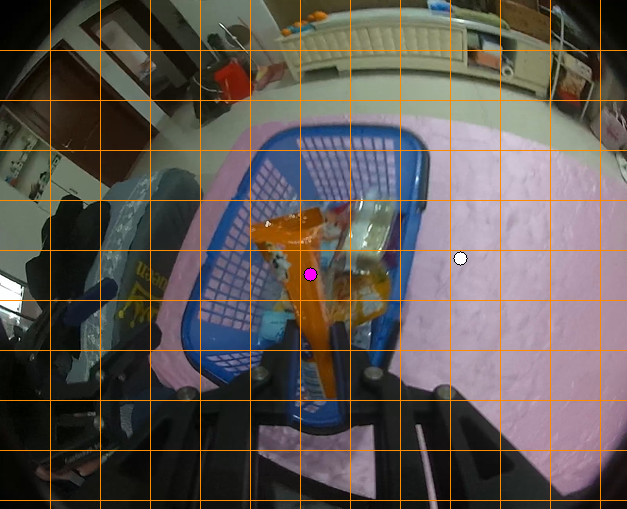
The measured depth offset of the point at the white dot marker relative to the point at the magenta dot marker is 13.9 cm.
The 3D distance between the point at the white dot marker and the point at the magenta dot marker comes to 22.4 cm.
